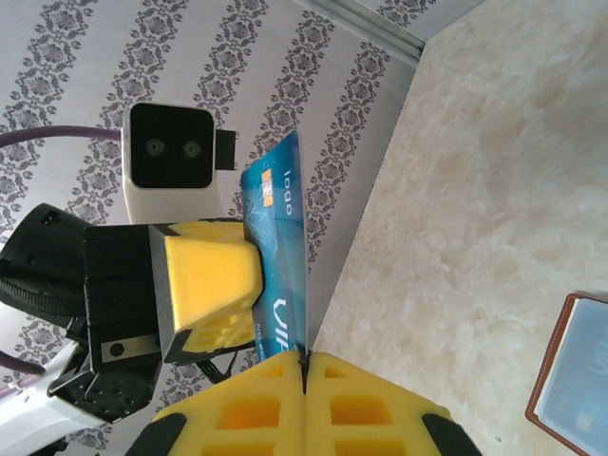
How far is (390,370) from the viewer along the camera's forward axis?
472mm

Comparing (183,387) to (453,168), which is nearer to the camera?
(453,168)

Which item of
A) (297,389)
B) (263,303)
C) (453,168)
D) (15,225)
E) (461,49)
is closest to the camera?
(297,389)

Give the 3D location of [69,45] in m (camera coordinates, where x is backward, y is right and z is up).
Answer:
(-0.631, -0.401, 0.320)

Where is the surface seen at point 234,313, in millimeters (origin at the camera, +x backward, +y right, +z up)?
(-131, -24, -28)

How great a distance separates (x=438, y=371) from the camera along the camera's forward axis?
39.5cm

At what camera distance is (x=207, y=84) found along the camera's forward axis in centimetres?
69.9

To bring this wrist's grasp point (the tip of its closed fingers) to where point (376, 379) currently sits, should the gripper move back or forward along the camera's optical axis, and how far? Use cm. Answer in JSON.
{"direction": "back", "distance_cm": 1.7}

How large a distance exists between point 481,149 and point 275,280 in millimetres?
427

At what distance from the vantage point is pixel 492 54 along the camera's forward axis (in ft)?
1.64

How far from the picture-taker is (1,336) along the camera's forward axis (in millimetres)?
628

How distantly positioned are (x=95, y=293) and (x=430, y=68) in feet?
2.18

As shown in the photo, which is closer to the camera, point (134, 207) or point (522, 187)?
point (134, 207)

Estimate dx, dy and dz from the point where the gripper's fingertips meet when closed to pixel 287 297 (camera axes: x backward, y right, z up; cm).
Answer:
(-1.0, -0.5, 1.7)

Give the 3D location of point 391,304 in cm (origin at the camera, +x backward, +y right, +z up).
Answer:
(-52.5, 12.3, -10.2)

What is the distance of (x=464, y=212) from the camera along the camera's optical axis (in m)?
0.45

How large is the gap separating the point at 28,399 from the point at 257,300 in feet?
0.95

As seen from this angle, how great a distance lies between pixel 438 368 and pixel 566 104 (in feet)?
0.96

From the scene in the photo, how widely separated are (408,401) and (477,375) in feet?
1.09

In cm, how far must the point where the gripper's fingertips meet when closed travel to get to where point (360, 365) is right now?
48.5

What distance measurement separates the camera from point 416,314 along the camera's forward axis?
46.4 centimetres

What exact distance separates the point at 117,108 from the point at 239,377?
2.328 feet

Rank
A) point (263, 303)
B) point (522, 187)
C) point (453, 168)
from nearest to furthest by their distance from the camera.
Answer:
1. point (263, 303)
2. point (522, 187)
3. point (453, 168)

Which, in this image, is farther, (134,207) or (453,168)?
(453,168)

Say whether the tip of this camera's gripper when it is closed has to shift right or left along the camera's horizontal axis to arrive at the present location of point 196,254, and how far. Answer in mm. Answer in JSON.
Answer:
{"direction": "left", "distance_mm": 38}

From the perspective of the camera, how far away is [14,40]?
611mm

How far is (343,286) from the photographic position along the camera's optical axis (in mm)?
695
